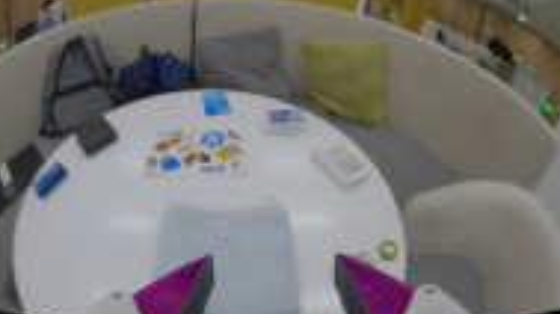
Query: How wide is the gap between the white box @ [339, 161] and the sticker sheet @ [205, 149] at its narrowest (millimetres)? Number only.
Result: 138
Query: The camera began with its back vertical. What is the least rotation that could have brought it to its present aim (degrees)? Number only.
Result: 40
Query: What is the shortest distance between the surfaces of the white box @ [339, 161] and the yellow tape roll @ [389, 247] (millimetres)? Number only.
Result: 133
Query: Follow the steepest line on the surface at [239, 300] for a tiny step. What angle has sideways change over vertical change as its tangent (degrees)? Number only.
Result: 86
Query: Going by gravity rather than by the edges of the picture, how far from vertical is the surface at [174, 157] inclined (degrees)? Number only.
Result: 88
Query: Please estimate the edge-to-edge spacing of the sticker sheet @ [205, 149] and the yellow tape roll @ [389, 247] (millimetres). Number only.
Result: 292
